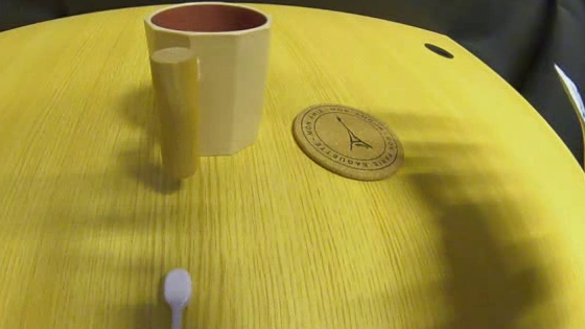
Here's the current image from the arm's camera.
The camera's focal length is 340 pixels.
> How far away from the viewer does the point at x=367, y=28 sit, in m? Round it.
Somewhere near 0.52 meters.
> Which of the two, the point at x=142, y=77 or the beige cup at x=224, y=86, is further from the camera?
I'd go with the point at x=142, y=77.
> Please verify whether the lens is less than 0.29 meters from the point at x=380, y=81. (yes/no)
No.
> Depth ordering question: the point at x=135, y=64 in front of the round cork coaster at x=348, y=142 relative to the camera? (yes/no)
No.
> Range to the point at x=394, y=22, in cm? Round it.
It's 60 centimeters away.
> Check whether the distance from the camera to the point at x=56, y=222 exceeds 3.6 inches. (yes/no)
Yes.
